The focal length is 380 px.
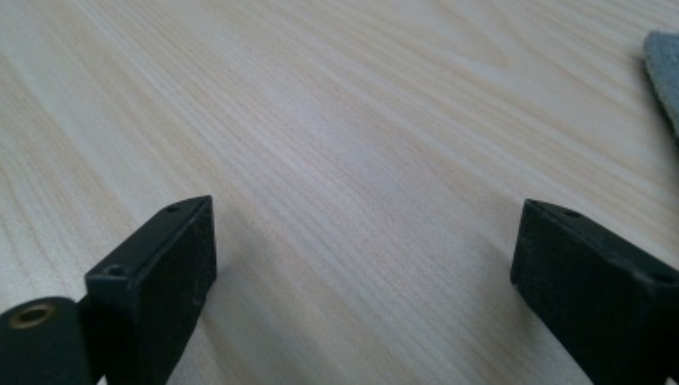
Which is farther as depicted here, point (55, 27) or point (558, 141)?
point (55, 27)

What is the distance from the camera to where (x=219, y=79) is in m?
0.134

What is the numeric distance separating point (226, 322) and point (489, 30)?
0.141 metres

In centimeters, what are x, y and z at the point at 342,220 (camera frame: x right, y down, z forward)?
(0.1, 0.8, 11.0)

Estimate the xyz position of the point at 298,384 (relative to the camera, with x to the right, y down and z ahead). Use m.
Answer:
(-0.010, 0.045, 0.089)

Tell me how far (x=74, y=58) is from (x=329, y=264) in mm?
123

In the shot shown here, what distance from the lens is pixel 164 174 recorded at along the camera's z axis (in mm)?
115

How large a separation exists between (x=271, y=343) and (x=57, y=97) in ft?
0.373

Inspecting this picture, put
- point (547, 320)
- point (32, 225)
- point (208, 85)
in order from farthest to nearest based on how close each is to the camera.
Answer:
point (208, 85) > point (32, 225) > point (547, 320)

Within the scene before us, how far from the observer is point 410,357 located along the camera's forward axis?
9.3 centimetres

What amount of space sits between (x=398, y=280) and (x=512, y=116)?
71 millimetres

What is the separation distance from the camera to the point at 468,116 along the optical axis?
0.129m

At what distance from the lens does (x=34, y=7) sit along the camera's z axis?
15.1cm

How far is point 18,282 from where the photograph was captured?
9.8cm

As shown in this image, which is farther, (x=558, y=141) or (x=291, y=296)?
(x=558, y=141)

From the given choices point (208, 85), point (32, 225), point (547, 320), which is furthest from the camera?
point (208, 85)

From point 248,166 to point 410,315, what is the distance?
0.064m

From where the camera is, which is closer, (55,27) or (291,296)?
(291,296)

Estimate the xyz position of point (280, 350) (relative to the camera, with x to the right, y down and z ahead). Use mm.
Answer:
(-14, 38, 93)

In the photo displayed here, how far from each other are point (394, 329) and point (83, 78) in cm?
13.5

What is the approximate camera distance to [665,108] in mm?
126

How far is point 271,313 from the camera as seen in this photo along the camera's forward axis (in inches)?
3.80

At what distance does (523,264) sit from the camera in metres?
0.091
